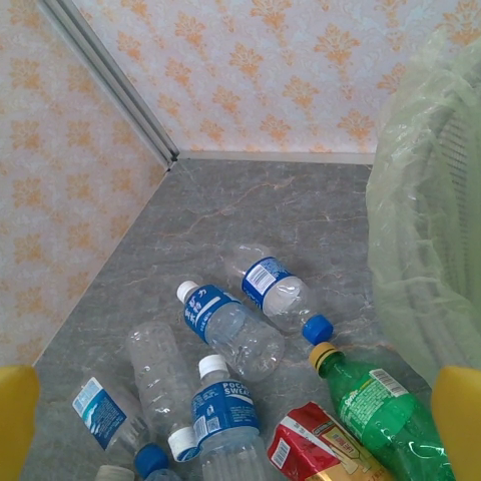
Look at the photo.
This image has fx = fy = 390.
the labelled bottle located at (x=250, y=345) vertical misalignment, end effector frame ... down by 204 millimetres
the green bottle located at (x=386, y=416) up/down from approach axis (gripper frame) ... down by 192 millimetres
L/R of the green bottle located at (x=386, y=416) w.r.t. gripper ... right
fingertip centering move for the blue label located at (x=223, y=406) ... left by 11 millimetres, then down by 236 millimetres
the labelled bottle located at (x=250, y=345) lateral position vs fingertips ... right by 14 millimetres
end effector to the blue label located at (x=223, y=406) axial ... 196 millimetres
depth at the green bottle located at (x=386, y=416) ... 311 millimetres
